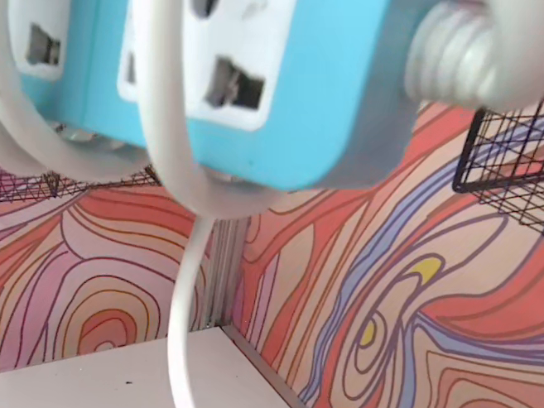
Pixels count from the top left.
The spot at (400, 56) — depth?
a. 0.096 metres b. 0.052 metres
a
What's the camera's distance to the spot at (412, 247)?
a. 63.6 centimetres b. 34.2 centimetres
a
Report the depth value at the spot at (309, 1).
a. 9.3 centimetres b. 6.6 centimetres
a
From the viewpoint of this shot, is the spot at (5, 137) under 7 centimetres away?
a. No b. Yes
a
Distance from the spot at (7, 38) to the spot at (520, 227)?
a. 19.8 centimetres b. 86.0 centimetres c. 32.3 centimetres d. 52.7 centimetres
d
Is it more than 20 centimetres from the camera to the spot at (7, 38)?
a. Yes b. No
b
